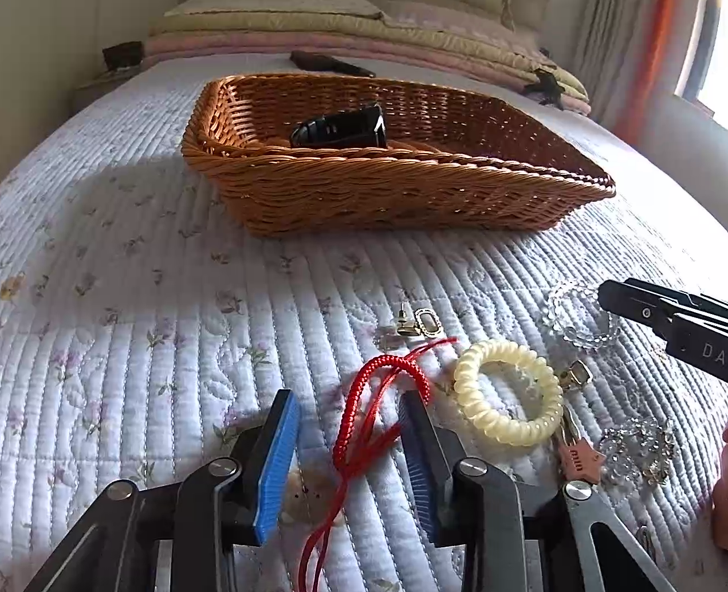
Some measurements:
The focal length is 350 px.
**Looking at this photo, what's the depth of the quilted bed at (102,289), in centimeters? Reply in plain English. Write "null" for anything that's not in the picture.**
14.5 cm from the camera.

